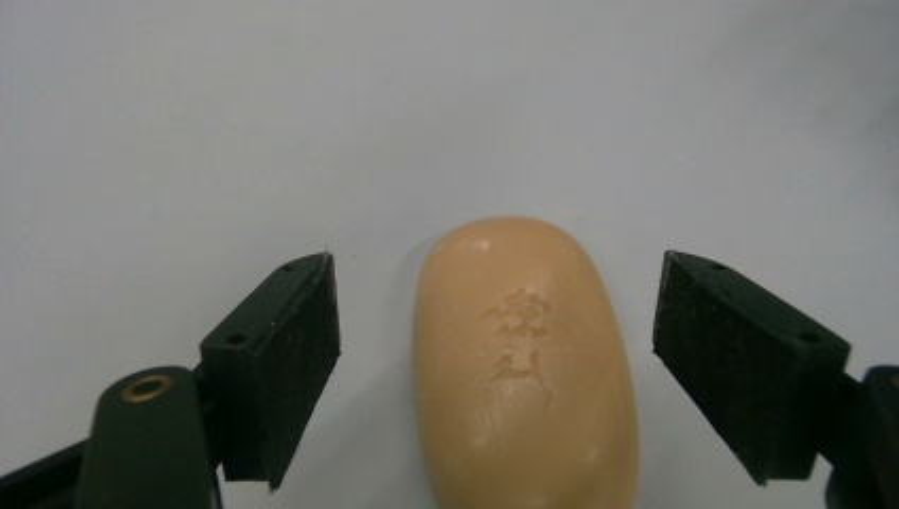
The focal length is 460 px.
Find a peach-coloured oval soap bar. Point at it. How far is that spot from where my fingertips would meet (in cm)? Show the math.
Where the fingertips would meet: at (488, 285), depth ≈ 11.4 cm
Peach-coloured oval soap bar: at (522, 374), depth ≈ 11.6 cm
Forward = object depth - fingertip depth = 11.6 - 11.4 = 0.2 cm
Right of the fingertips ≈ 0.9 cm
Down from the fingertips ≈ 2.3 cm
Distance = sqrt(forward^2 + right^2 + down^2) = sqrt(0.2^2 + 0.9^2 + 2.3^2) = 2.5 cm
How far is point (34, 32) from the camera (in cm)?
22.8
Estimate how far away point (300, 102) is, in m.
0.20
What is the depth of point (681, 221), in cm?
16.5
